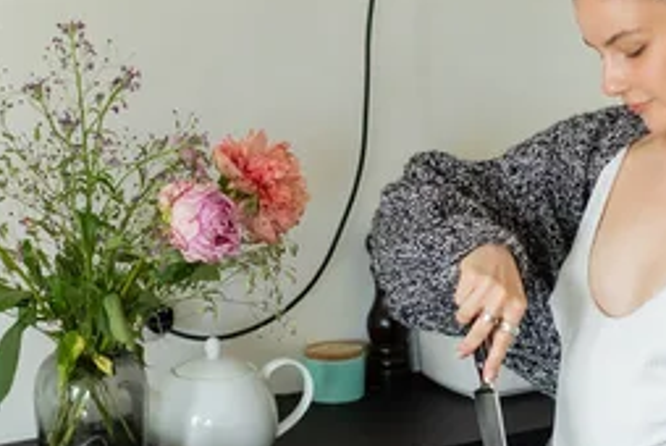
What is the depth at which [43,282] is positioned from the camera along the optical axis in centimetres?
202

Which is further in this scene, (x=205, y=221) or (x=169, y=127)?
(x=169, y=127)

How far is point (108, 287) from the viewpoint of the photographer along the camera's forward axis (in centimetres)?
202

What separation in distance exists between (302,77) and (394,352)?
384mm

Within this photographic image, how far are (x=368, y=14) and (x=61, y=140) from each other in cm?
49

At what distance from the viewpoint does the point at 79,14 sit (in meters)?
2.28

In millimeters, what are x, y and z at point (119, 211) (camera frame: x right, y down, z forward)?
(-228, -12, 2100)

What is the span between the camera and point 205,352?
2.30 meters

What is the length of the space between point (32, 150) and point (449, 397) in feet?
2.06

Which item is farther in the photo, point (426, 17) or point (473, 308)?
point (426, 17)

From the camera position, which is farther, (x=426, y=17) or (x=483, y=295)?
(x=426, y=17)

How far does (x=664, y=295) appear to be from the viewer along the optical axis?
1.89m

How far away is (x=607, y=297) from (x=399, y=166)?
617 millimetres

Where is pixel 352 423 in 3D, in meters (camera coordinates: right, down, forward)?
(0.02, 0.25, 2.38)

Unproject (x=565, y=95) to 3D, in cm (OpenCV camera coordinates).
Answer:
(32, -17, 265)

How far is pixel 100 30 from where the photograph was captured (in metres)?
2.29

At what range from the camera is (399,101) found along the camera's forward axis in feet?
8.27

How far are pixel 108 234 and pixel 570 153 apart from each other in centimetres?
51

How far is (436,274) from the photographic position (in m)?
1.96

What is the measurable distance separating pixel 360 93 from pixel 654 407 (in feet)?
2.42

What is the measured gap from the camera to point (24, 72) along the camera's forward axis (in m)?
2.25
